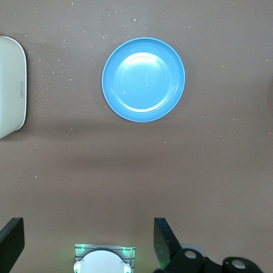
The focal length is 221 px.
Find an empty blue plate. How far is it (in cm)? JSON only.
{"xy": [143, 79], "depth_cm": 54.4}
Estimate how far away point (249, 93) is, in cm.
55.2
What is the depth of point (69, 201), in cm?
66.4
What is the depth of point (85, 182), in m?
0.644
